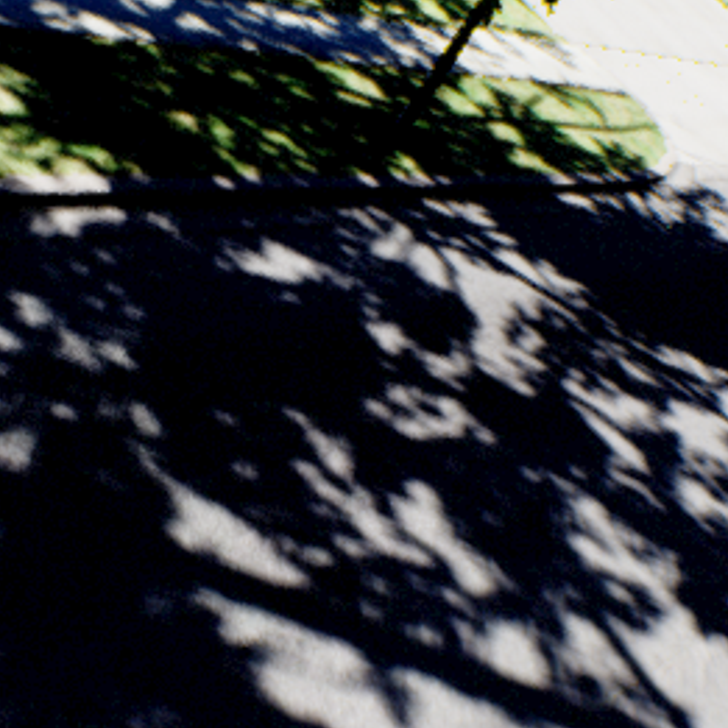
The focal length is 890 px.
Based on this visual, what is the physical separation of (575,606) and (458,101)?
6.80m

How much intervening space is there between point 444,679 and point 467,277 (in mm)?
4158

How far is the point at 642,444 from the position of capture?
792 cm

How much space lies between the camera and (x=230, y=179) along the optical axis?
722 centimetres

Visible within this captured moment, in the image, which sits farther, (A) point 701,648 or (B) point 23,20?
(B) point 23,20

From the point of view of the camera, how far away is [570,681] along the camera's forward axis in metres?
5.60

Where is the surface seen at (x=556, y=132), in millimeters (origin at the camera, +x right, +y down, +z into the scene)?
(2252, -2909, 11976)

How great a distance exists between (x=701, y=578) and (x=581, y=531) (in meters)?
0.99

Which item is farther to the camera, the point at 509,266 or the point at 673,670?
the point at 509,266

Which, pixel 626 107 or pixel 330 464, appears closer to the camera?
pixel 330 464

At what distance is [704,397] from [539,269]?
72.1 inches

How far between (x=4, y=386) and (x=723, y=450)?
6282mm

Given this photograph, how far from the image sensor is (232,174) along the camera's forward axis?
24.0 ft

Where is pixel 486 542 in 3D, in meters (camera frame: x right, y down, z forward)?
(0.71, 1.13, 6.04)

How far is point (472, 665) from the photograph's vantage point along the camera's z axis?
5264 millimetres

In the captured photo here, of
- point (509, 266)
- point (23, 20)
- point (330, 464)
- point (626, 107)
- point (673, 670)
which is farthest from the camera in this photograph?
point (626, 107)

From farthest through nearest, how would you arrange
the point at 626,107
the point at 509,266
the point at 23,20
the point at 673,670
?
1. the point at 626,107
2. the point at 509,266
3. the point at 23,20
4. the point at 673,670

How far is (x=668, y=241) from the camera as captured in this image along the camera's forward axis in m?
11.5

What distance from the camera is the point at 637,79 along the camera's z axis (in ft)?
52.1

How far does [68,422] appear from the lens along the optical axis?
4.78 metres

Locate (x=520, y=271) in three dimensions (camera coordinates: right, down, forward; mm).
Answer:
(1367, -881, 9003)

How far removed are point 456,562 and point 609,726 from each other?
1.17 m

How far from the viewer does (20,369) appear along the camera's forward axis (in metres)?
4.84
